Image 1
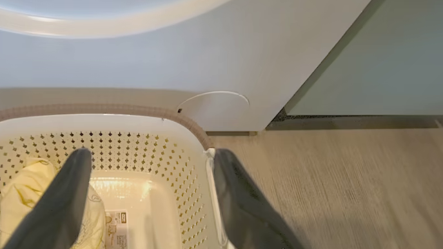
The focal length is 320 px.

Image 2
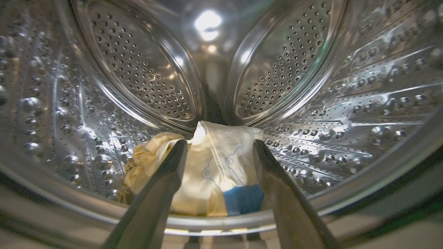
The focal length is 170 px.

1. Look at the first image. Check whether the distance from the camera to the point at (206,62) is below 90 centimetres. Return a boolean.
true
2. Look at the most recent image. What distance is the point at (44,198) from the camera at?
12.9 centimetres
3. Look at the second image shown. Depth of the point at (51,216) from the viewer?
12.6 centimetres
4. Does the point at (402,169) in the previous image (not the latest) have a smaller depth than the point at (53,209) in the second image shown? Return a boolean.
false
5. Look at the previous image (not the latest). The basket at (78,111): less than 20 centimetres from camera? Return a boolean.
false
